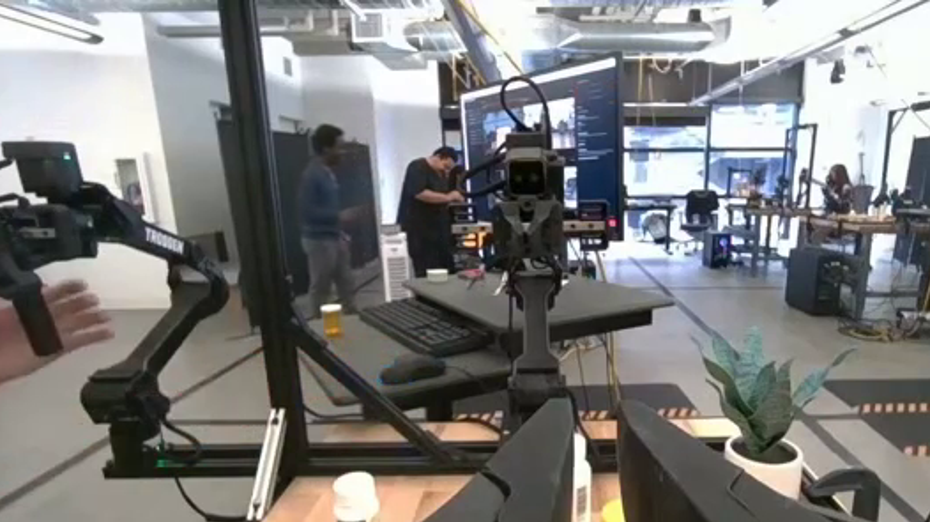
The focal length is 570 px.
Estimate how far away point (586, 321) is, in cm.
118.4
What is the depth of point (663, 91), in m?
5.437
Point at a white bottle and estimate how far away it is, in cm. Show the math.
Position in the image: (356, 487)
Edge pixels: (334, 509), (378, 505)
Apparent size = √((378 − 334)² + (509 − 505)²) = 44 px
Physical size ≈ 4.7 cm
Distance from the camera = focal length × physical size / apparent size = 570 × 4.7 / 44 = 60.9 cm
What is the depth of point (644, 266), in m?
5.735
